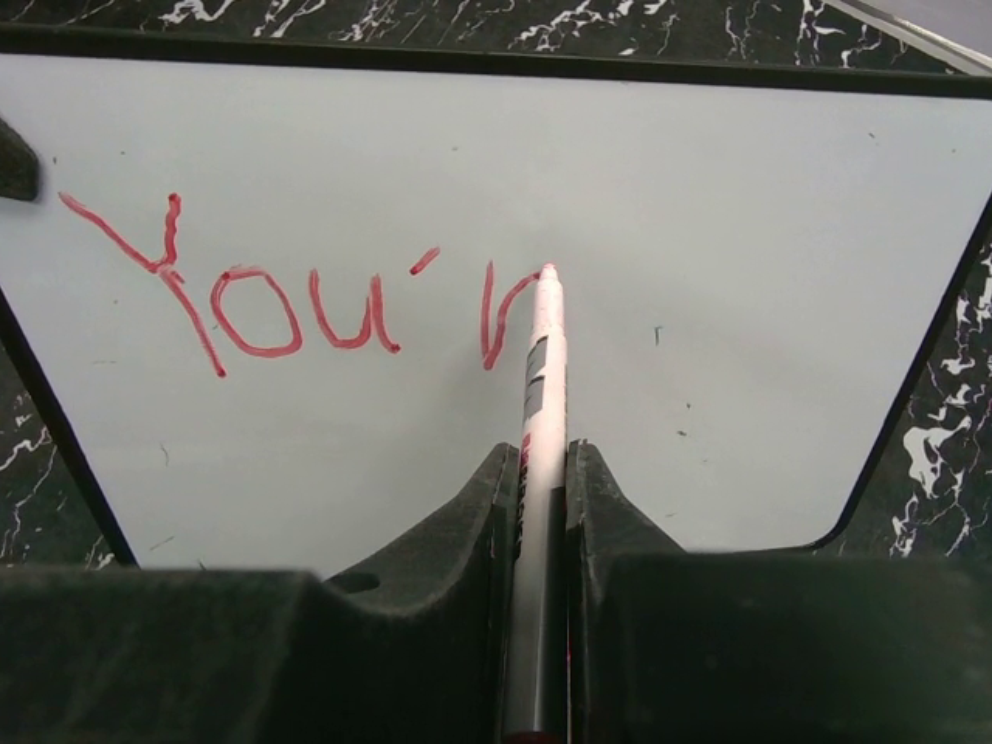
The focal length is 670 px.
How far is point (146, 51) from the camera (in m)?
0.15
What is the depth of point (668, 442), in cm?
24.2
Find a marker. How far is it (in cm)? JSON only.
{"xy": [543, 383], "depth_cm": 15.6}
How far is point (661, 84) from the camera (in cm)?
17.6
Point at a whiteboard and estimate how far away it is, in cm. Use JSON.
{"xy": [749, 217], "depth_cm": 20.0}
